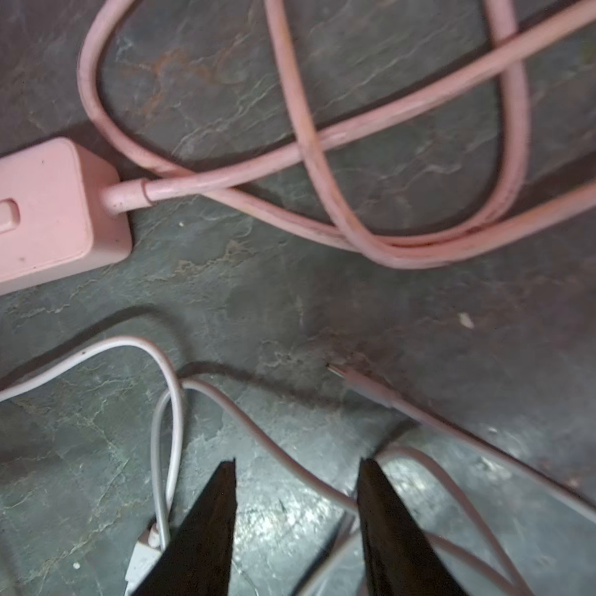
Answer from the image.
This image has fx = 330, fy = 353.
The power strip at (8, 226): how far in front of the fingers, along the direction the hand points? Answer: 6.1 cm
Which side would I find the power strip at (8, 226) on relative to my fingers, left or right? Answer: Left
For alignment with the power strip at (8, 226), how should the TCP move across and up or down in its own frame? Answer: Left: 10.9 cm and up: 5.2 cm
